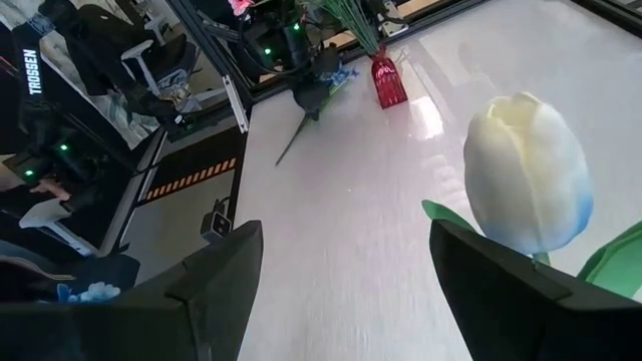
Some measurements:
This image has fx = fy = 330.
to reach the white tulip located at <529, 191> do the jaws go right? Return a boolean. True
